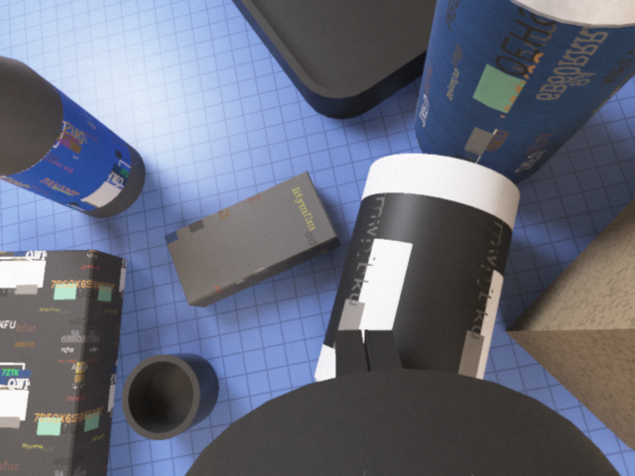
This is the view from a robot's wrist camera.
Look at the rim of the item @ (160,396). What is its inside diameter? 28 millimetres.
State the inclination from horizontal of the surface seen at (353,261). 60 degrees.
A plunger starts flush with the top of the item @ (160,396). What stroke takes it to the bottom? 18 millimetres.
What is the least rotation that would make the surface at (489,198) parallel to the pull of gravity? 59 degrees.
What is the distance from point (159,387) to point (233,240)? 76 millimetres.
